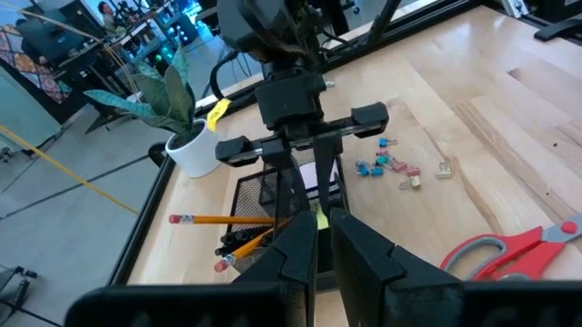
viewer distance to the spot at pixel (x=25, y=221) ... 318 centimeters
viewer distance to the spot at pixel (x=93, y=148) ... 403 centimeters
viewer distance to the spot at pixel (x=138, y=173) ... 285 centimeters
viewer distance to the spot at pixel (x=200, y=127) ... 59 centimeters
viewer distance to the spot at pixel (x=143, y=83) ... 45 centimeters
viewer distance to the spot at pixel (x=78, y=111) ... 521 centimeters
